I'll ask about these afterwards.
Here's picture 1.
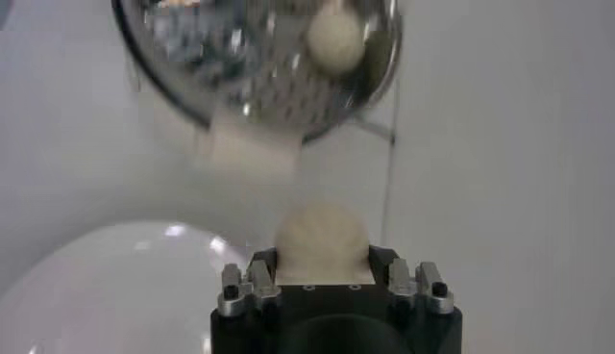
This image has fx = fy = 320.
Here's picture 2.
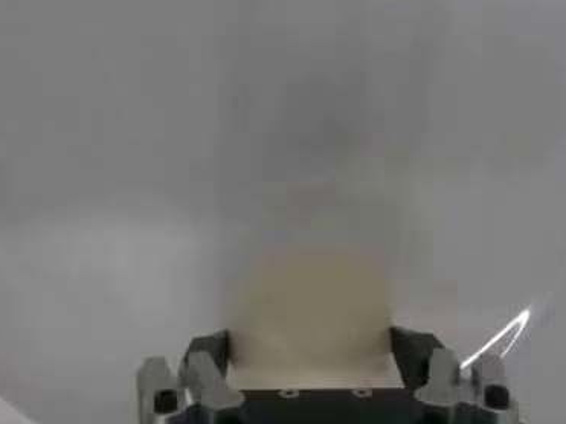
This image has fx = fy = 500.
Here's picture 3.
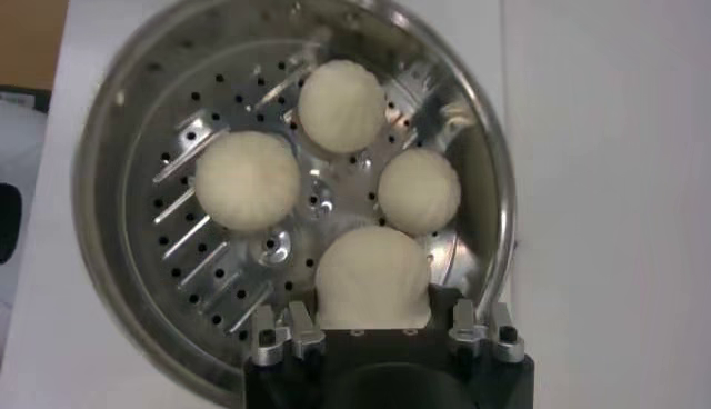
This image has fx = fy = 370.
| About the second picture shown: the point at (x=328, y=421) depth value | 6 inches |
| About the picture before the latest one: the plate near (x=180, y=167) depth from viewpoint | 9 inches |
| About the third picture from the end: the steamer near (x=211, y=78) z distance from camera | 13 inches |
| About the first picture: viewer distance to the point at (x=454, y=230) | 19 inches |
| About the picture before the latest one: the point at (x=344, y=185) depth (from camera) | 9 inches |
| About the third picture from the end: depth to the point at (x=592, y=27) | 16 inches |
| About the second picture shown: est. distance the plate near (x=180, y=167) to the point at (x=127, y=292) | 2 inches |
